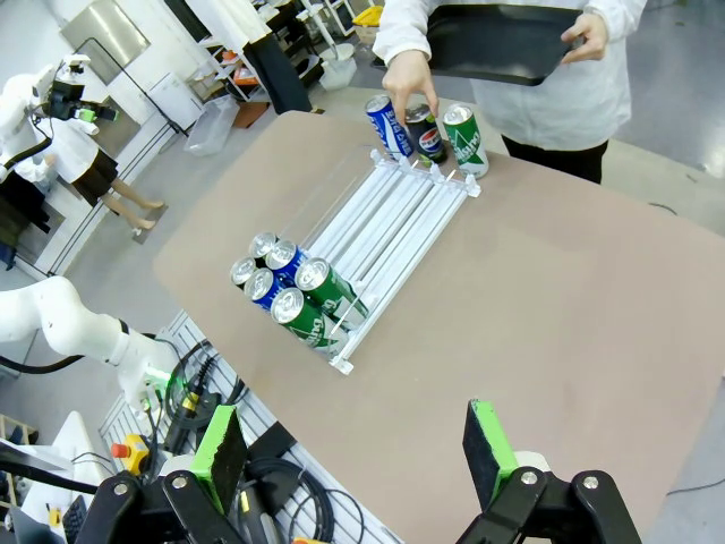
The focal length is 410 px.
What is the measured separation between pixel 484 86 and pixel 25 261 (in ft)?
15.51

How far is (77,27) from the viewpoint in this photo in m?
2.84

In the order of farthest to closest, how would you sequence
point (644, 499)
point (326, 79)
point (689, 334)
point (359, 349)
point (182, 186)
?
point (182, 186), point (326, 79), point (359, 349), point (689, 334), point (644, 499)

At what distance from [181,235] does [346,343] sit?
2.137 feet

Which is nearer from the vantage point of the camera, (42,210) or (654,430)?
(654,430)

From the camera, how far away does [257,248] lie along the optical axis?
64.1 centimetres

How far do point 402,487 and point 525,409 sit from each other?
0.612 feet

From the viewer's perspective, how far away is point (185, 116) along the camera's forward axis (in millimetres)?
3816

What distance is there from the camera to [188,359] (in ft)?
3.17

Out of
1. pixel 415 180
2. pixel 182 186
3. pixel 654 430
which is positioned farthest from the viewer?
pixel 182 186

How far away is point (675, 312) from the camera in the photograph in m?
0.44

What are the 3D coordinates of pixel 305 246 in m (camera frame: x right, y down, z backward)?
(-0.111, -0.065, -0.785)

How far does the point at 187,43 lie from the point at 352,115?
265.0 centimetres

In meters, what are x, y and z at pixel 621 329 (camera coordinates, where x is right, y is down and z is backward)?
(0.340, 0.064, -0.465)

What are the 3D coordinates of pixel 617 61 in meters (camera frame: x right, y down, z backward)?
(0.482, -0.413, -0.592)

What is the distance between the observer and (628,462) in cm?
38.2

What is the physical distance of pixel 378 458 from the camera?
0.52 metres

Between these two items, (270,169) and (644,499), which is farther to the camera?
(270,169)

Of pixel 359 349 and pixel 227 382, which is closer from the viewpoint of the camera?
pixel 359 349

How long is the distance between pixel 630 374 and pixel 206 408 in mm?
835

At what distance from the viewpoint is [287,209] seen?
2.862 feet

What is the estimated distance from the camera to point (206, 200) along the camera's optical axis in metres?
1.06

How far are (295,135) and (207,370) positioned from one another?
0.64 m
